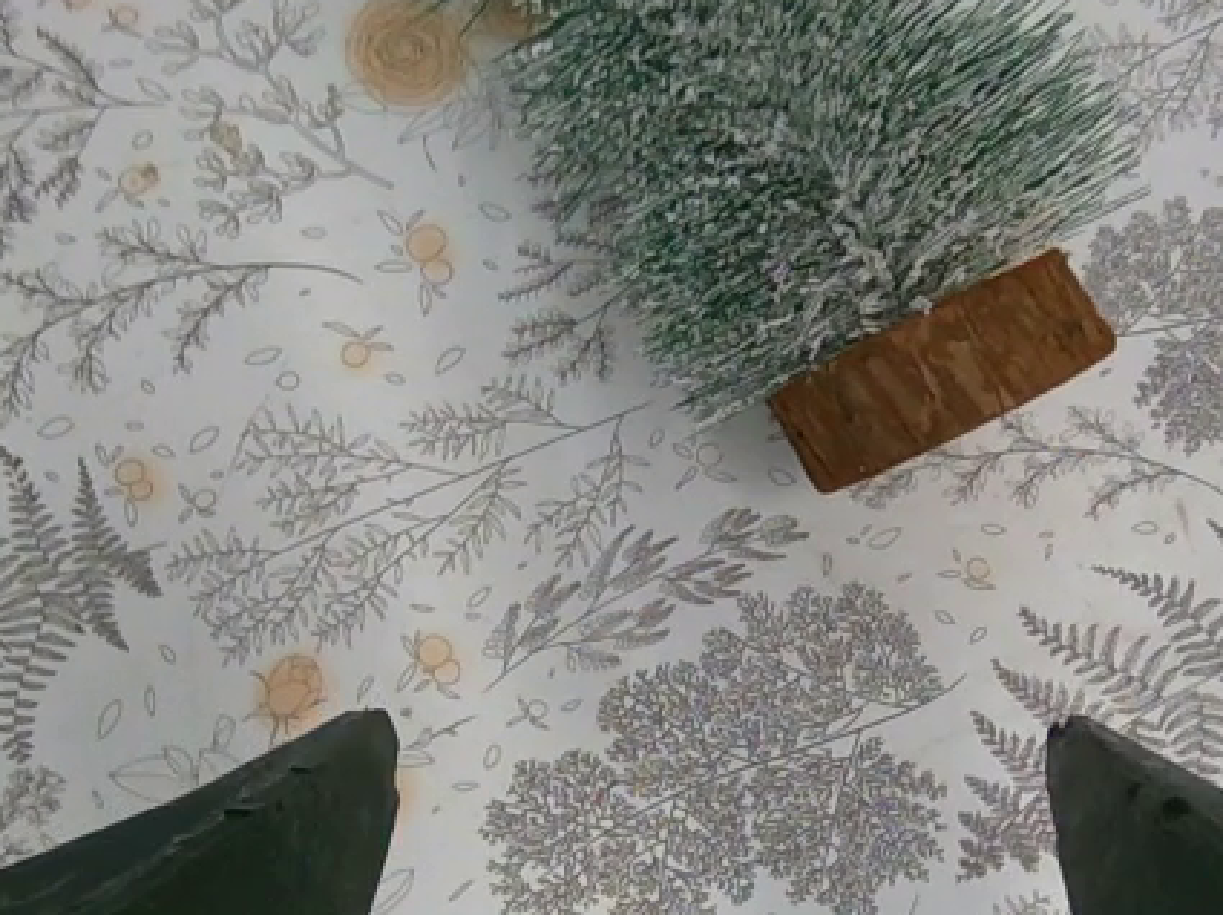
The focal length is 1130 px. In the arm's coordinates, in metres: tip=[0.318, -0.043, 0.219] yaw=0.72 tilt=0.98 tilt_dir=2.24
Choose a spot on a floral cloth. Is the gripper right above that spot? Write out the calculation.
Floral cloth: at (237, 421)
Where the gripper would land: (672, 721)
Offset right in the image ≈ -0.138 m
Offset up in the image ≈ 0.092 m
Image right, in the arm's axes = (cos(yaw), sin(yaw)) = (cos(0.72), sin(0.72)) = (0.752, 0.659)
Image up, in the arm's axes = (-sin(yaw), cos(yaw)) = (-0.659, 0.752)
Move = offset right × image right + offset up × image up = -0.138 × (0.752, 0.659) + 0.092 × (-0.659, 0.752) = (-0.164, -0.022) m
Goal = tip + move = (0.318, -0.043) + (-0.164, -0.022) = (0.154, -0.065) m
Distance to move = √((-0.164)² + (-0.022)²) = 0.165 m
Lined up (within 0.02 m)? 0.165 ≥ 0.02, so no
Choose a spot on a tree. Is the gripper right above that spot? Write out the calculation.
Tree: at (818, 119)
Where the gripper would land: (672, 721)
Offset right in the image ≈ 0.029 m
Offset up in the image ≈ 0.136 m
Image right, in the arm's axes = (cos(yaw), sin(yaw)) = (cos(0.72), sin(0.72)) = (0.752, 0.659)
Image up, in the arm's axes = (-sin(yaw), cos(yaw)) = (-0.659, 0.752)
Move = offset right × image right + offset up × image up = 0.029 × (0.752, 0.659) + 0.136 × (-0.659, 0.752) = (-0.068, 0.121) m
Goal = tip + move = (0.318, -0.043) + (-0.068, 0.121) = (0.250, 0.078) m
Distance to move = √((-0.068)² + 0.121²) = 0.139 m
Lined up (within 0.02 m)? 0.139 ≥ 0.02, so no
